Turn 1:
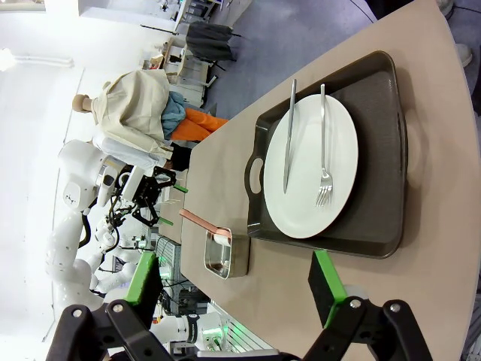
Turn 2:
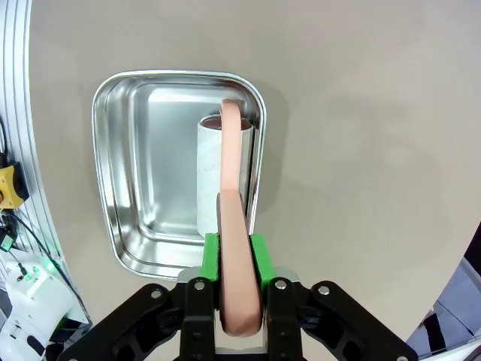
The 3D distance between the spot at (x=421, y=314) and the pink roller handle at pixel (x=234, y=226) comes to 45 centimetres.
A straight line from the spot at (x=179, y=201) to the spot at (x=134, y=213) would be 5 centimetres long.
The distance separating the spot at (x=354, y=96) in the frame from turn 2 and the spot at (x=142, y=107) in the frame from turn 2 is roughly 19 centimetres.
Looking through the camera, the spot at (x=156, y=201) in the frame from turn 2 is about 27 centimetres away.
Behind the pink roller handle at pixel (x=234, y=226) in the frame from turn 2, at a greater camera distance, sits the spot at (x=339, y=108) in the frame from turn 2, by 8 centimetres.
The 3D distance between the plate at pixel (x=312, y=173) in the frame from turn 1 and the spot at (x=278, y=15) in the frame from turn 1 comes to 257 centimetres.
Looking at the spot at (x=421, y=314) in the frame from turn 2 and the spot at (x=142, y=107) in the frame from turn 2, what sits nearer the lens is the spot at (x=142, y=107) in the frame from turn 2.
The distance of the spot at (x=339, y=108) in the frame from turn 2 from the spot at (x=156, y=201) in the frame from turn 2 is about 20 centimetres.
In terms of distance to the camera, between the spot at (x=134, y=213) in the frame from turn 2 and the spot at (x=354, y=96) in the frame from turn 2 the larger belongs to the spot at (x=134, y=213) in the frame from turn 2.
